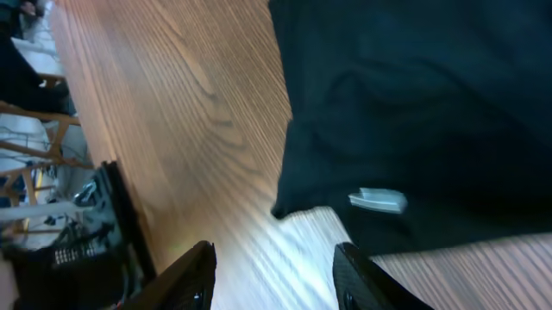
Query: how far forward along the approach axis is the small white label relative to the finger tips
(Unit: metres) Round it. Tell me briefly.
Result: 0.10 metres in the pointing direction.
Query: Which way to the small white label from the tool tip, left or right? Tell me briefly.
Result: It's right for the small white label.
